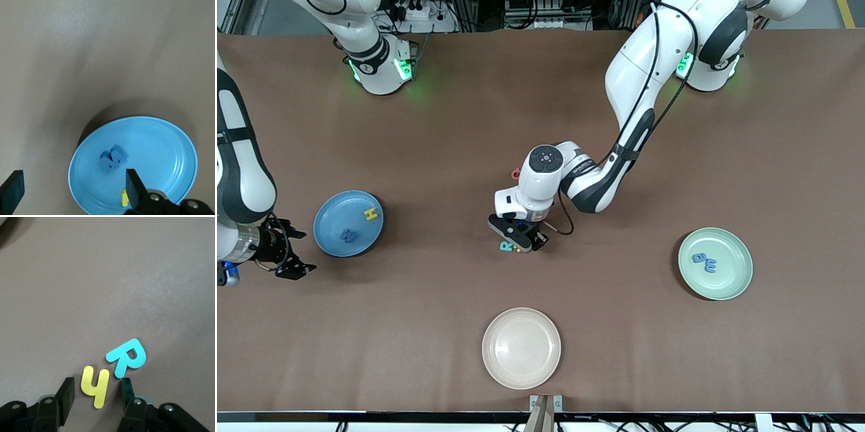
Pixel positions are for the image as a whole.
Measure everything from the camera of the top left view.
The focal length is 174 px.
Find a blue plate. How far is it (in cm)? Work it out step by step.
Location: (157, 143)
Edge pixels: (67, 177), (195, 152)
Apparent size = √((195 - 67)² + (177 - 152)²) = 130 px
Actual size ≈ 19.2 cm
Distance from the camera = focal length · actual size / apparent size = 174 · 19.2 / 130 = 25.7 cm
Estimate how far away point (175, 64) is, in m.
0.237
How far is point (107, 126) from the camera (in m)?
0.253
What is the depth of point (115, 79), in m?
0.240
